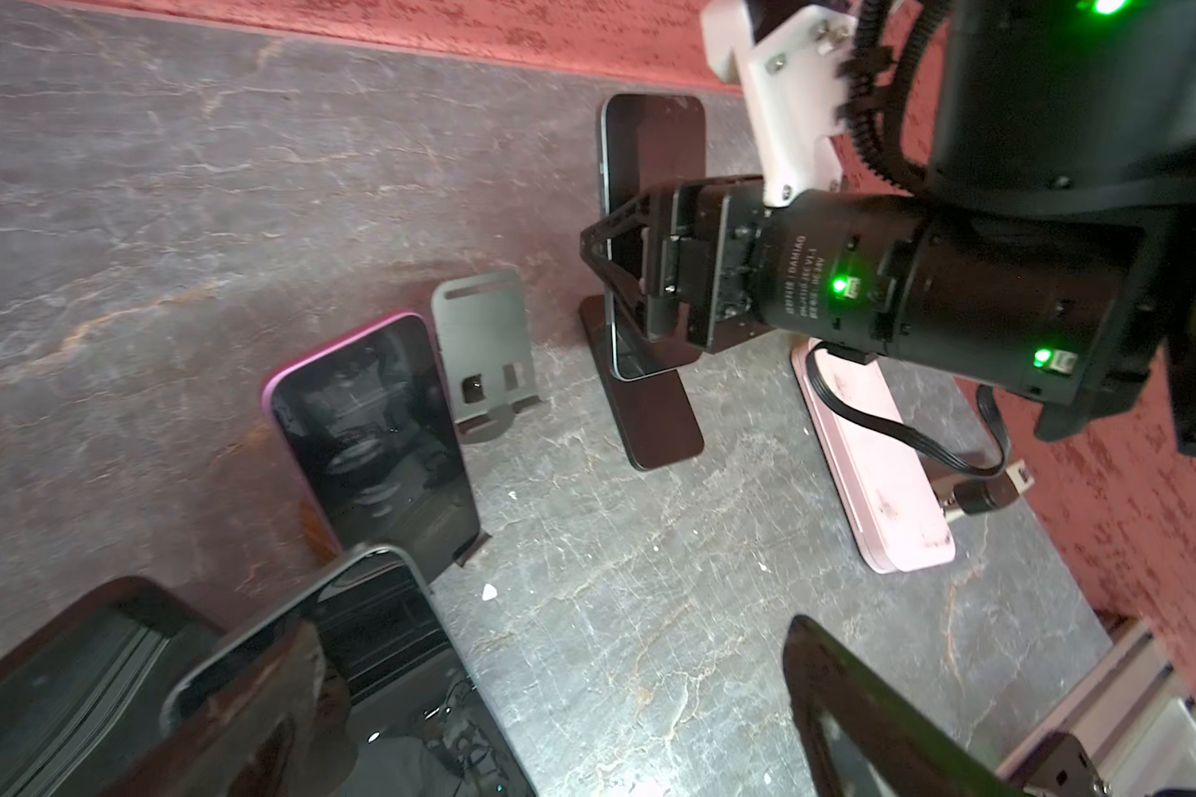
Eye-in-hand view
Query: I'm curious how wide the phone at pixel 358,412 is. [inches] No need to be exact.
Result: The phone at pixel 358,412: about 3 in.
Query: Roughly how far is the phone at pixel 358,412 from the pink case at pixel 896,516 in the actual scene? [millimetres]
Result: ~432 mm
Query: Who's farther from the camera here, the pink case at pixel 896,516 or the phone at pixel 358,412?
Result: The pink case, I'd say.
